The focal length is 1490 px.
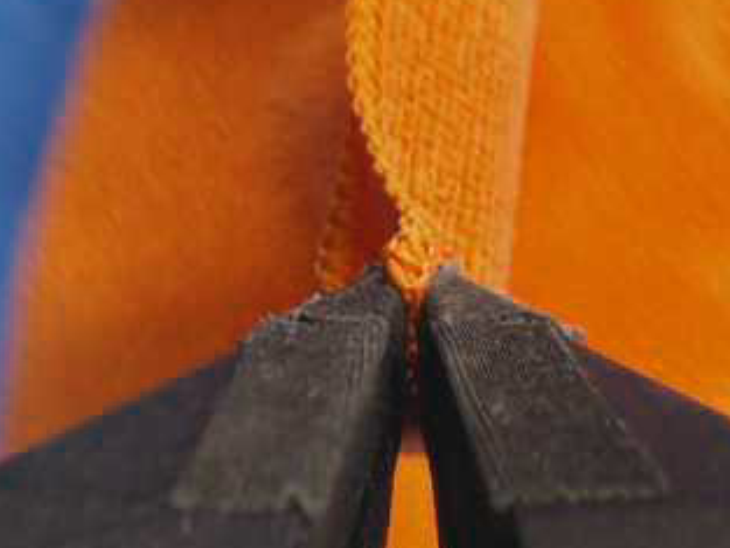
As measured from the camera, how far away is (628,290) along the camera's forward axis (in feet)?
0.851

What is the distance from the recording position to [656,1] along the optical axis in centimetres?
28.6

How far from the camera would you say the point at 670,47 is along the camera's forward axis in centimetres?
28.1

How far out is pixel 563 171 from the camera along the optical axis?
27.0 cm

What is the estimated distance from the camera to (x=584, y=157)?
271mm

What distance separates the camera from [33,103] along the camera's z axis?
0.980 ft
